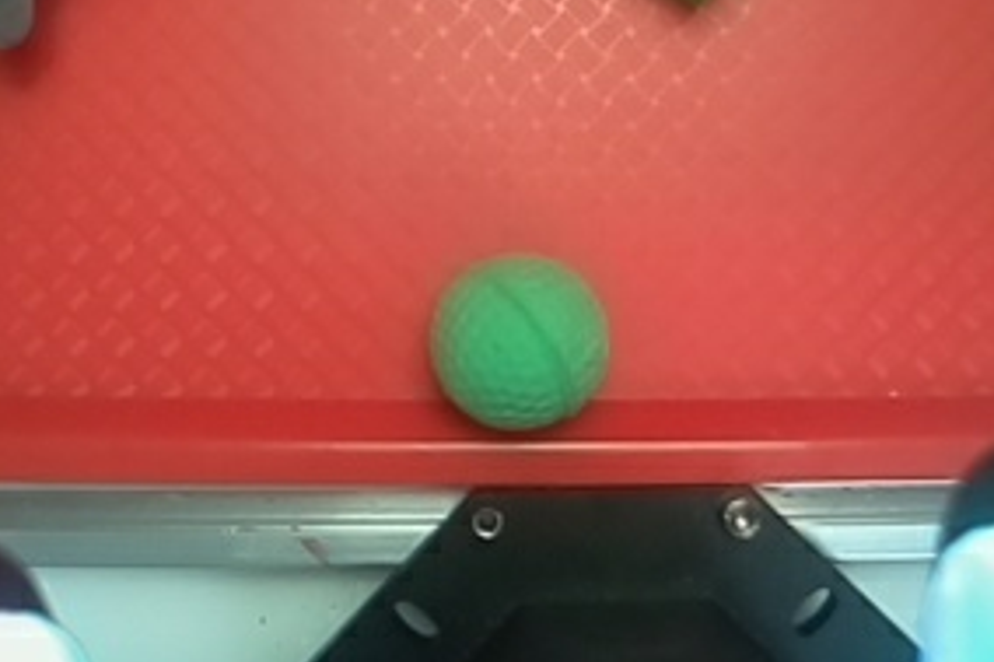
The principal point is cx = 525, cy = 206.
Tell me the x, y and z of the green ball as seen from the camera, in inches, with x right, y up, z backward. (0.0, -1.1, -9.7)
